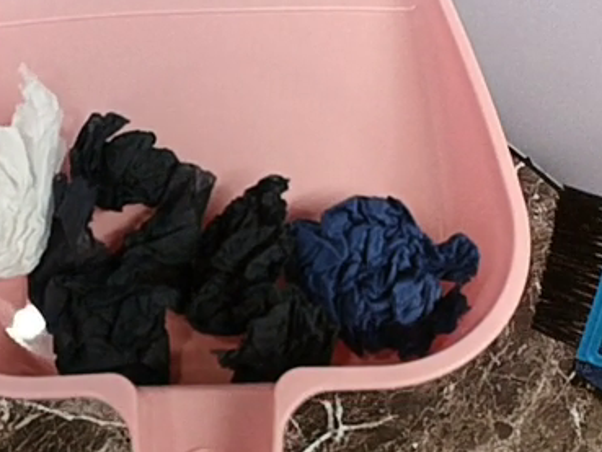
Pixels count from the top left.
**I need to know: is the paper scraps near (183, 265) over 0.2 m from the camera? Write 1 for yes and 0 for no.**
0

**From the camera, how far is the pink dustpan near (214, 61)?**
Close to 0.148 m.

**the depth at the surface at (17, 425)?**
I'd estimate 0.344 m.

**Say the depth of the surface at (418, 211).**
Roughly 0.142 m.

